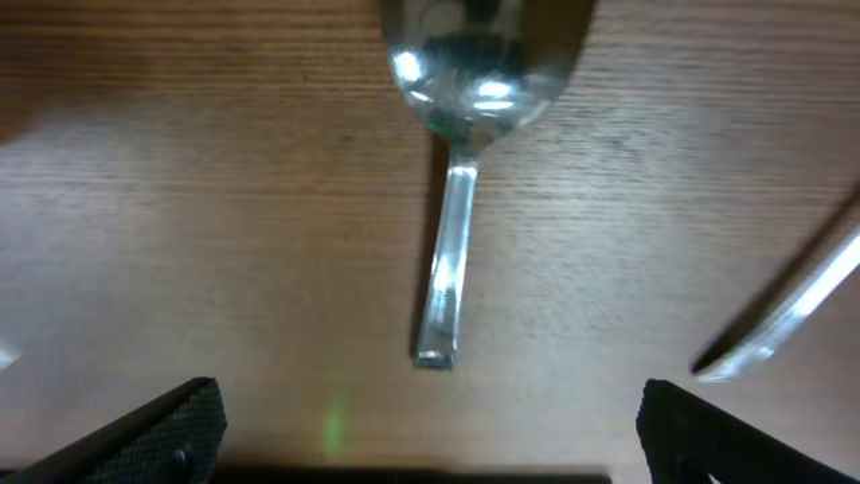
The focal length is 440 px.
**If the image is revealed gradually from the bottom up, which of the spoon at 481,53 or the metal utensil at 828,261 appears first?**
the metal utensil

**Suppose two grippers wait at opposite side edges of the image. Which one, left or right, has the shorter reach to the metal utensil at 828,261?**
right

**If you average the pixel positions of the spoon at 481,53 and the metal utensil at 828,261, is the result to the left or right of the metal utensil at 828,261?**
left

